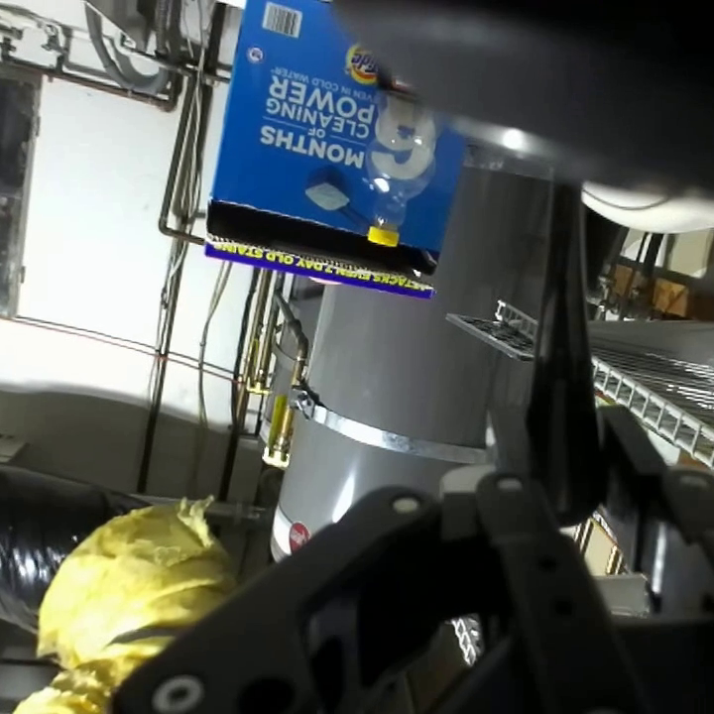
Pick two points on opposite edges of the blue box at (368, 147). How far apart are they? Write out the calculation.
Real size: about 29.0 cm
Edges: (225, 121), (461, 165)
Size in the image = sqrt((461 - 225)^2 + (165 - 121)^2) = 240 px
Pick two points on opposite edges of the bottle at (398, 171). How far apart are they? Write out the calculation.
Real size: about 8.3 cm
Edges: (366, 165), (431, 178)
Size in the image = sqrt((431 - 366)^2 + (178 - 165)^2) = 66 px
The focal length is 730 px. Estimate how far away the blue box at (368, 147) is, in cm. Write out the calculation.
Depth = focal length * real size / size in the image = 730 * 29.0 / 240 = 88.2 cm
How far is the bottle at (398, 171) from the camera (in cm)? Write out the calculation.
Depth = focal length * real size / size in the image = 730 * 8.3 / 66 = 91.8 cm
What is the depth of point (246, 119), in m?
0.861
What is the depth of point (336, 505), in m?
1.445
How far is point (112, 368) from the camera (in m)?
2.415
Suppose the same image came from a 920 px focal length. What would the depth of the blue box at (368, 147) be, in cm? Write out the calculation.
Depth = focal length * real size / size in the image = 920 * 29.0 / 240 = 111.2 cm
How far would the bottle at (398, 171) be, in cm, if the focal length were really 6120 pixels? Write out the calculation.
Depth = focal length * real size / size in the image = 6120 * 8.3 / 66 = 769.6 cm
